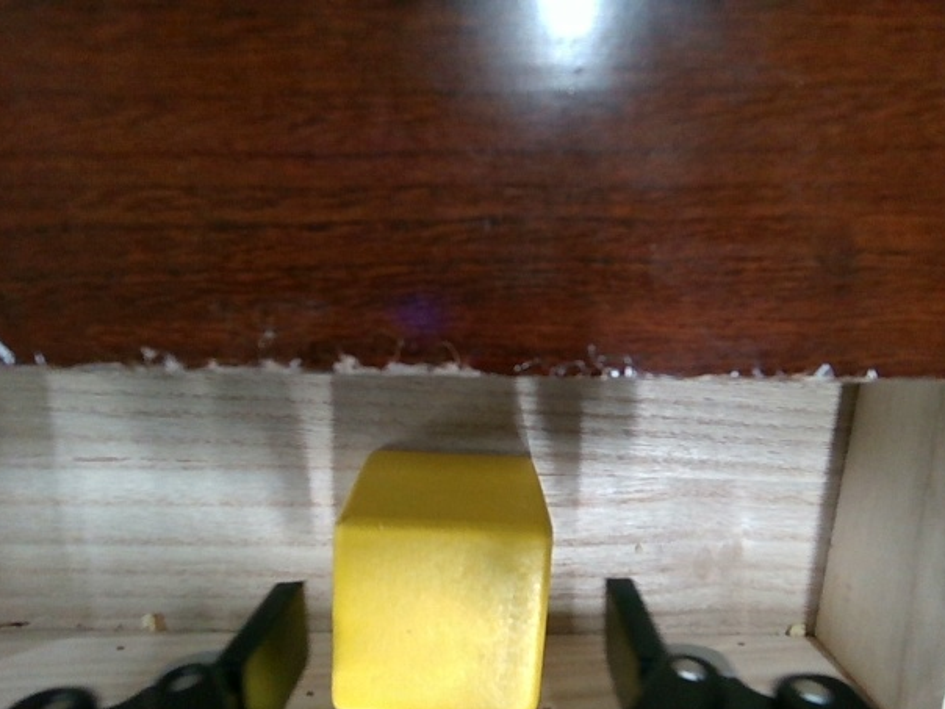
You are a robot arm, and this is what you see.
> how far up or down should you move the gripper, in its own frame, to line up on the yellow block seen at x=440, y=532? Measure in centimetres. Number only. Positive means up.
2.8
